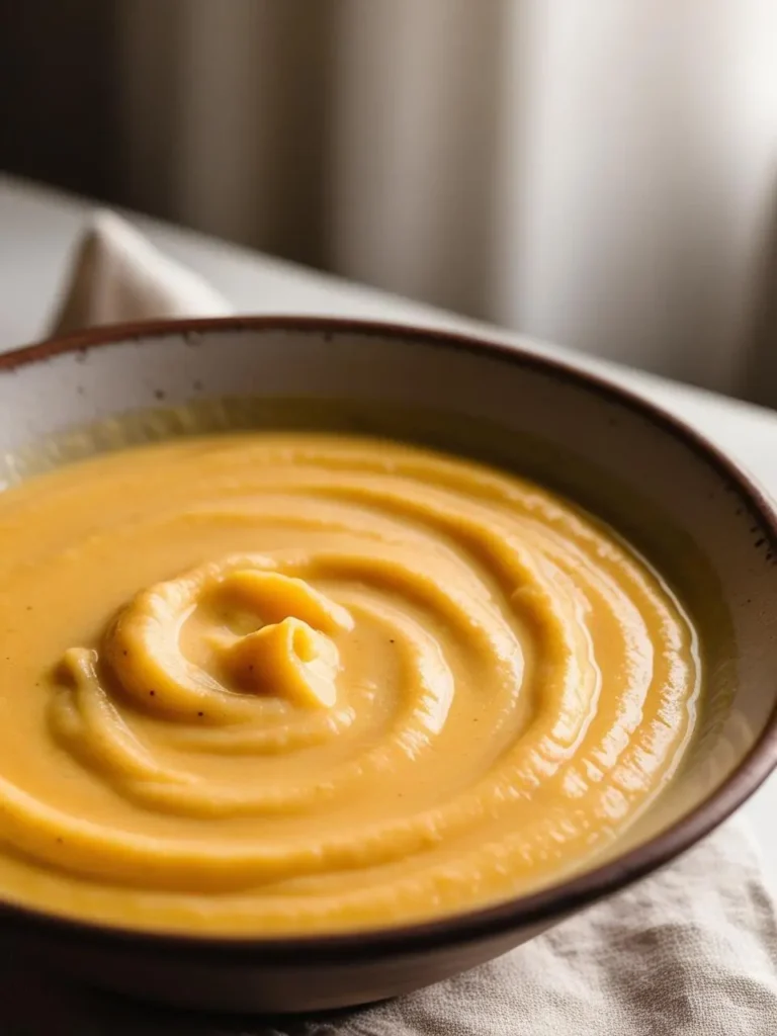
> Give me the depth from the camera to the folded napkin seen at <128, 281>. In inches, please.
Close to 28.5 inches.
